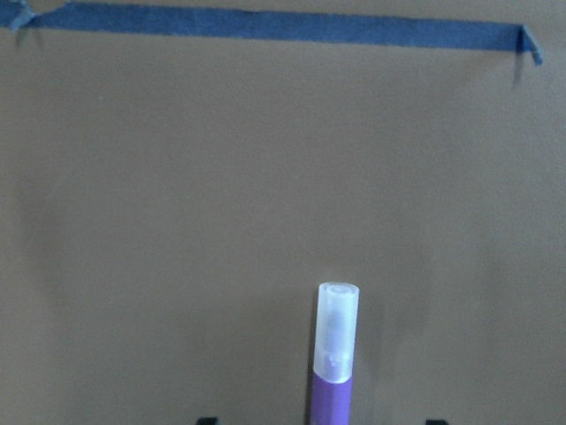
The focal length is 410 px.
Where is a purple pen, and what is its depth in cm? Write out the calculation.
Location: (337, 312)
Opposite edges: (314, 352), (353, 355)
Apparent size = sqrt((353 - 314)**2 + (355 - 352)**2) = 39 px
Actual size ~ 1.5 cm
Distance = focal length * actual size / apparent size = 410 * 1.5 / 39 = 15.8 cm
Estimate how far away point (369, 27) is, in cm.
15.0
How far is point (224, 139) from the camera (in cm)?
15.5
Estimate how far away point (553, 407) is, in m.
0.177
